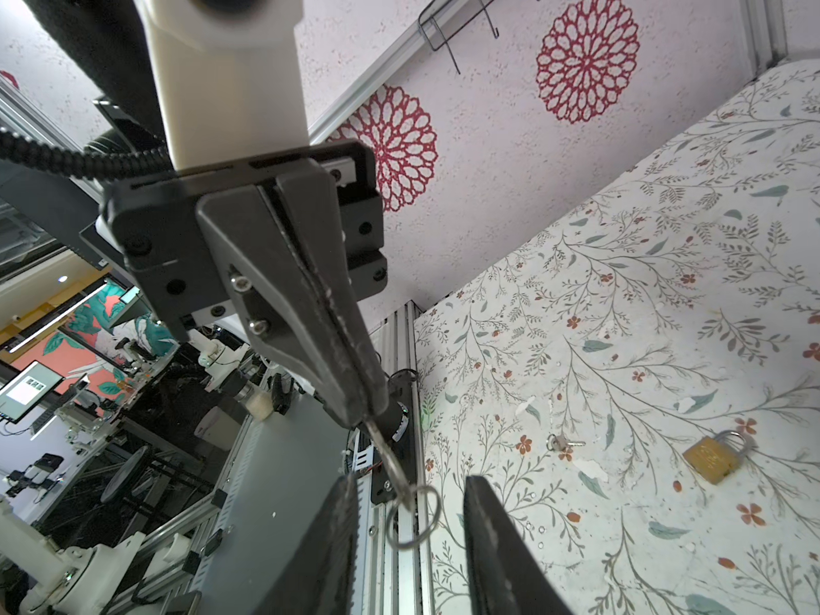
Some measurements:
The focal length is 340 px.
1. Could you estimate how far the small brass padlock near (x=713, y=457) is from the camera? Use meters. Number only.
0.261
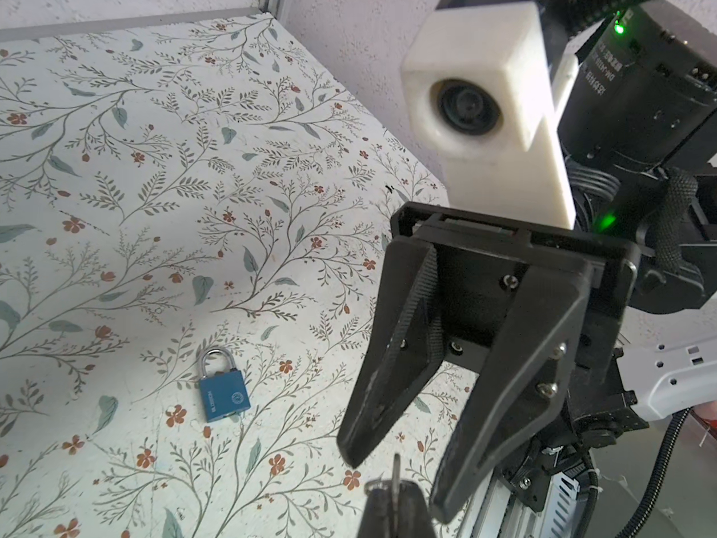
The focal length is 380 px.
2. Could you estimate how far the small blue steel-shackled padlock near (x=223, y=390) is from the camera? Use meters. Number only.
0.347
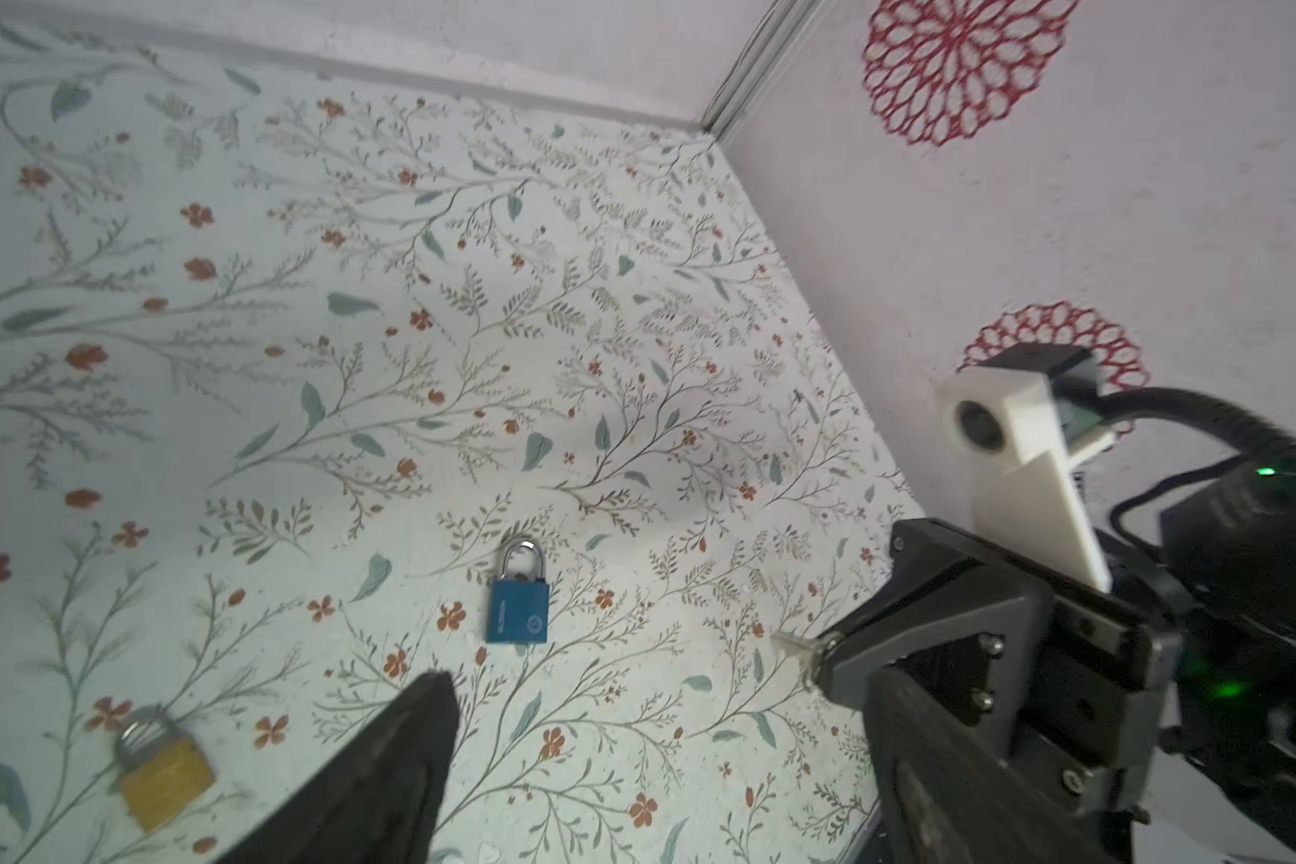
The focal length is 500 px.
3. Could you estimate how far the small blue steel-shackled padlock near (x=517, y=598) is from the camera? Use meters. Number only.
0.320
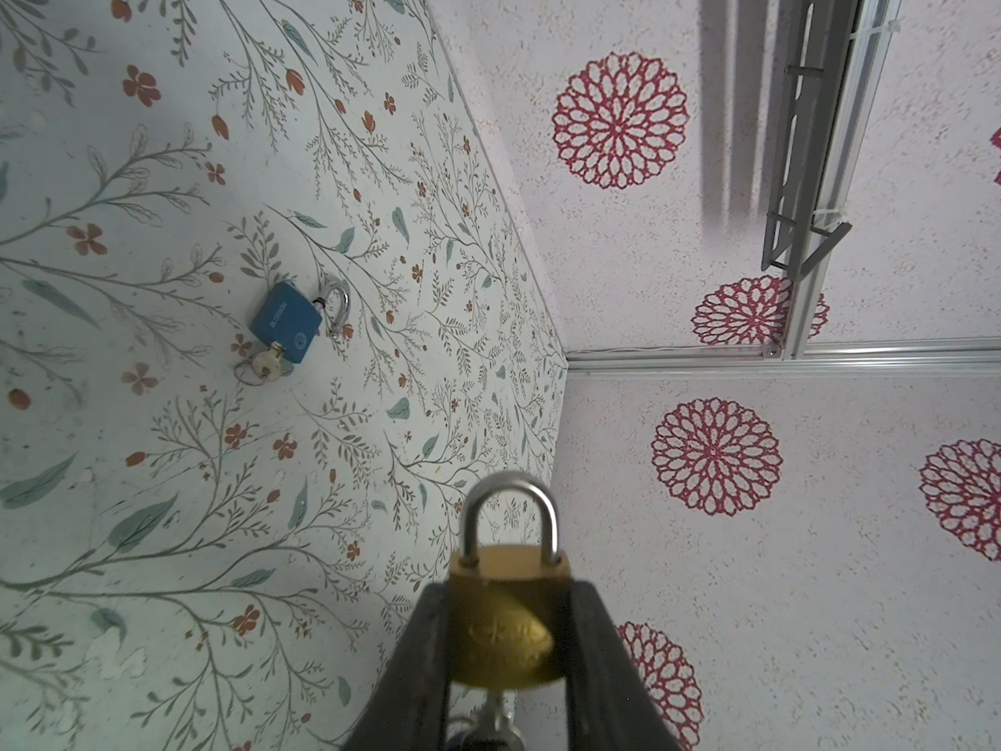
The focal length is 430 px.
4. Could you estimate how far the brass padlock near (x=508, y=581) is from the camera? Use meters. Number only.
0.082
